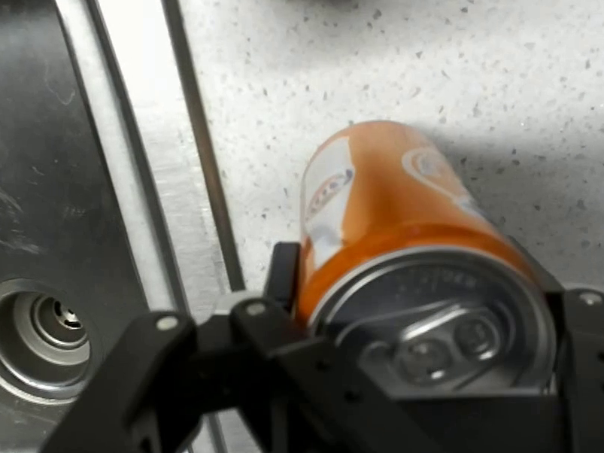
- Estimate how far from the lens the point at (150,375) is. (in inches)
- Estimated at 3.9 in.
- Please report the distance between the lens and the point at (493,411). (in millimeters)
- It's roughly 91 mm from the lens.
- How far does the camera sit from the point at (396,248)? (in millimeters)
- Approximately 122 mm.
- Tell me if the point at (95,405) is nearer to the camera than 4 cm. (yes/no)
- no
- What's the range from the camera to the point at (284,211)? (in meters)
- About 0.235 m.
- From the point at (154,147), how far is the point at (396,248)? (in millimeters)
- Somewhere around 140 mm.
